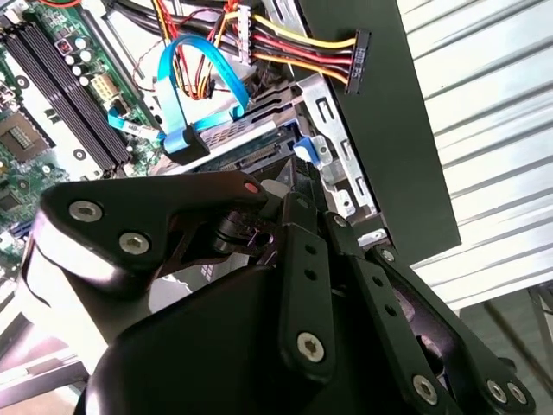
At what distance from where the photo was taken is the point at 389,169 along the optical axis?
173 mm

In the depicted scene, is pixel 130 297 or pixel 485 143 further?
pixel 485 143

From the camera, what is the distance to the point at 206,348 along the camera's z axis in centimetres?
6.3

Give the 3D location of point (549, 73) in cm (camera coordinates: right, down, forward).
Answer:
(25.5, -12.4, 31.6)

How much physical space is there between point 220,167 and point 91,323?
0.138m

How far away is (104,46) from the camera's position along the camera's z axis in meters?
0.292

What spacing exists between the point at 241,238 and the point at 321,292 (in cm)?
4.0

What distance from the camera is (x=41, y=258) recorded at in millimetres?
71

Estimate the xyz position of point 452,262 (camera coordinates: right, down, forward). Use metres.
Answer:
(0.219, 0.070, 0.421)

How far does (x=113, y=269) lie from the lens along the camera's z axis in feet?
0.218

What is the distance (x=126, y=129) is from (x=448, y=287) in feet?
1.366

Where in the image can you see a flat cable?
(167, 86)

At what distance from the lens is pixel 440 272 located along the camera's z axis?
42.9 centimetres

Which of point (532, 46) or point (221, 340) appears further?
point (532, 46)

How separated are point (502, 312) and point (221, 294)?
5.248 ft

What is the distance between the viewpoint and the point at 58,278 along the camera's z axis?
2.74 inches

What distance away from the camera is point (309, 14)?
5.46 inches

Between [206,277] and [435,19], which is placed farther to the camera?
[435,19]
